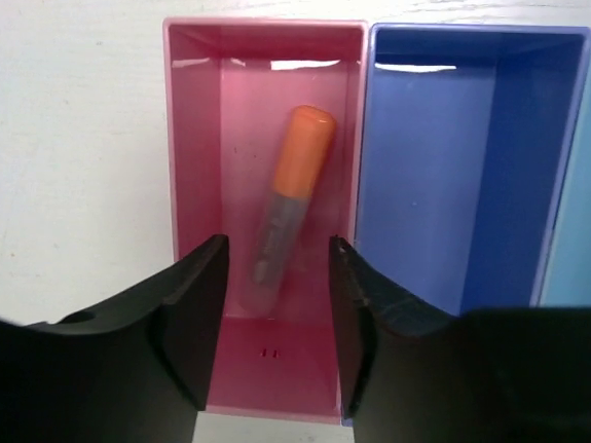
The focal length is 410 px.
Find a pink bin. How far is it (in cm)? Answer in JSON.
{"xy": [238, 73], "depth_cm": 21.3}
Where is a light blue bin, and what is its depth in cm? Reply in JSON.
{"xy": [588, 262], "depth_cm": 22.2}
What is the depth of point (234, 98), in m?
0.216
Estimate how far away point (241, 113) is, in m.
0.218
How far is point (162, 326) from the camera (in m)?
0.080
